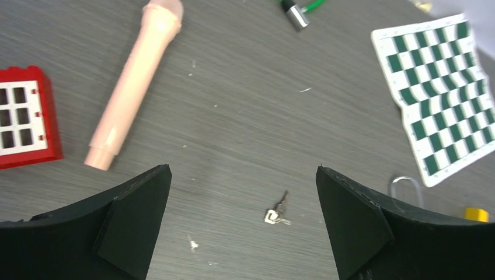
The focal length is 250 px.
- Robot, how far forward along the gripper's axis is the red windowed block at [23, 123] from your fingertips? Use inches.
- About 3.7 in, forward only.
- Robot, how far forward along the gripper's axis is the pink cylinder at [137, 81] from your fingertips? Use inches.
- About 6.4 in, forward only.
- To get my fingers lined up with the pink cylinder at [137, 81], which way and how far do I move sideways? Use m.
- Just about 0.127 m to the left.
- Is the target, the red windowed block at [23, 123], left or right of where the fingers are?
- That's left.
